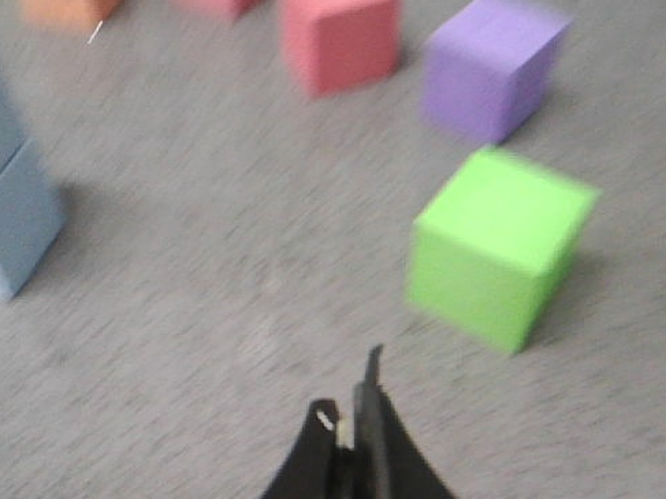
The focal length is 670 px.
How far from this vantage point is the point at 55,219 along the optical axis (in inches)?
15.05

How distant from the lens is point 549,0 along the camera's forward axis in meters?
0.553

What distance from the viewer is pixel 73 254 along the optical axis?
1.235ft

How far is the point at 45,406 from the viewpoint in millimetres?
313

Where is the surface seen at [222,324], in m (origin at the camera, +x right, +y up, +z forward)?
(-0.056, -0.038, 0.343)

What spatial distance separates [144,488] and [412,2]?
1.406 feet

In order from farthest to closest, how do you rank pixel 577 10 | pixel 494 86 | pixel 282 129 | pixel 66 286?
1. pixel 577 10
2. pixel 282 129
3. pixel 494 86
4. pixel 66 286

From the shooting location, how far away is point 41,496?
28.4cm

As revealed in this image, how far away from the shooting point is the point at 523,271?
290 millimetres

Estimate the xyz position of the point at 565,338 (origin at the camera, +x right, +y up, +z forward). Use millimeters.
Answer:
(116, -44, 334)

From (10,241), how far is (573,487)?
0.292 metres

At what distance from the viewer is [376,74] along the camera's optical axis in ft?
1.565

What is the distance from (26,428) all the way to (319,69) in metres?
0.281

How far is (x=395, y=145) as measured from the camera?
1.432ft

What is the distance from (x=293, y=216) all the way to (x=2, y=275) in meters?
0.156

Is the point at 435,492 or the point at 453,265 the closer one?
the point at 435,492

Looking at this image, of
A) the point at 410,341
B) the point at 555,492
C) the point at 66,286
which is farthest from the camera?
the point at 66,286

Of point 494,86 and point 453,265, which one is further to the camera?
point 494,86

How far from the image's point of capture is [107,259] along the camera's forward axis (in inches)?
14.72

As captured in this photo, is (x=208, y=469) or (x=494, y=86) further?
(x=494, y=86)

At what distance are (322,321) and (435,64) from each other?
0.604 ft

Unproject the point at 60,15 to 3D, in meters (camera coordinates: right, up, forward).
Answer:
(-0.206, 0.177, 0.521)

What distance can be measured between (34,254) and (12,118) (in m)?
0.074
